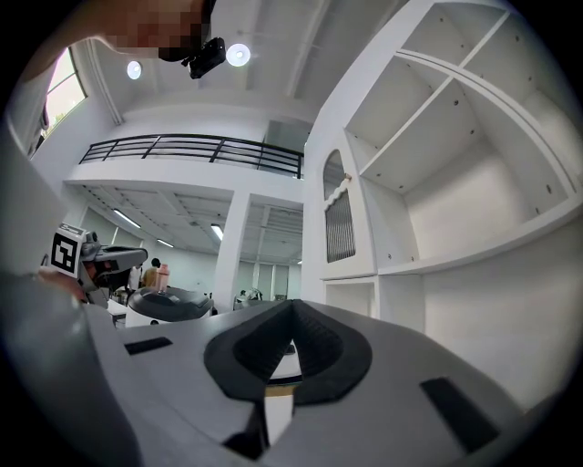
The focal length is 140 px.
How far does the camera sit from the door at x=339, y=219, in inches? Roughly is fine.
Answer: In camera coordinates, the door at x=339, y=219 has a depth of 20 inches.
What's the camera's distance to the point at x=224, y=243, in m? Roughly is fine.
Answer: The camera is separated from the point at x=224, y=243 by 1.46 meters.
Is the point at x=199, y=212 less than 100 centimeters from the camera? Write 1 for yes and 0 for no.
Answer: 0
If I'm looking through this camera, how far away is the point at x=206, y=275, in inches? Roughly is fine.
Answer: The distance between the lens and the point at x=206, y=275 is 185 inches.
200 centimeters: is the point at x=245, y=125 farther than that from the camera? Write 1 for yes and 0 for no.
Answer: 1
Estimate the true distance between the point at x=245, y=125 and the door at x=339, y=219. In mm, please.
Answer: The direct distance between the point at x=245, y=125 and the door at x=339, y=219 works out to 3646 millimeters.
